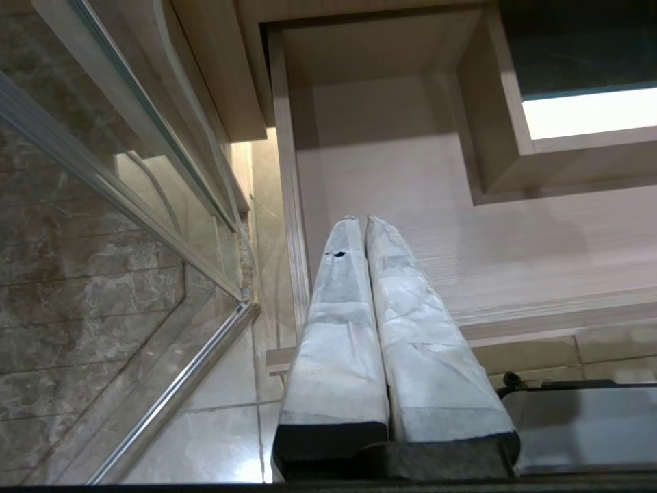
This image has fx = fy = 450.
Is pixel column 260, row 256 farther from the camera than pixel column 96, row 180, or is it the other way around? Pixel column 260, row 256
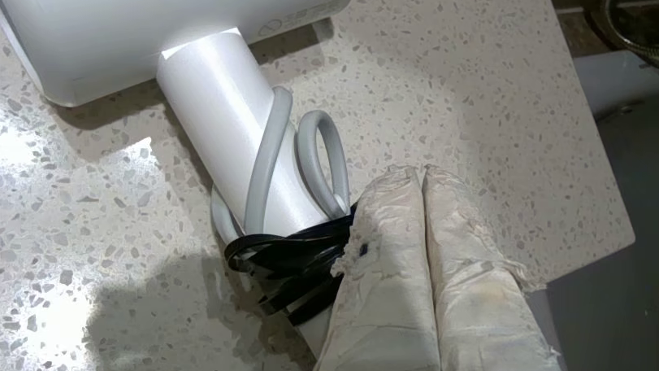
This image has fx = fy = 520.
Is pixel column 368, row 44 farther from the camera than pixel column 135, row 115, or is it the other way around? Pixel column 368, row 44
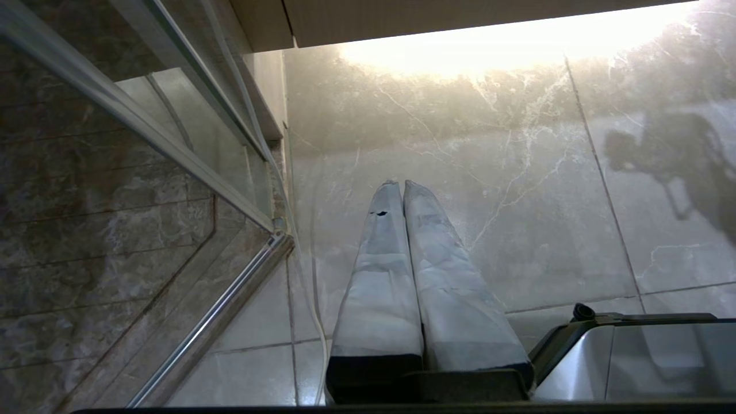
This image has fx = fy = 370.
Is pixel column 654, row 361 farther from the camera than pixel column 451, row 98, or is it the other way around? Pixel column 451, row 98
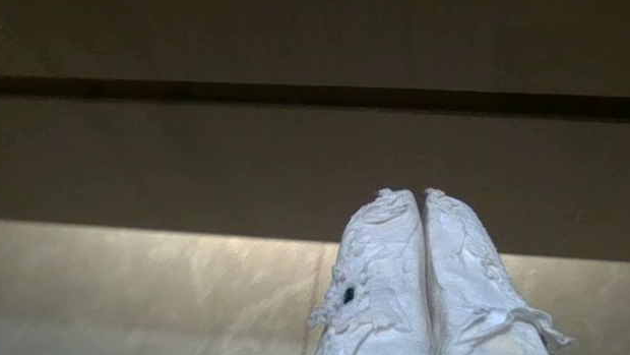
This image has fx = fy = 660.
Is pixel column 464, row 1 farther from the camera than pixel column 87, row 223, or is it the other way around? Pixel column 87, row 223
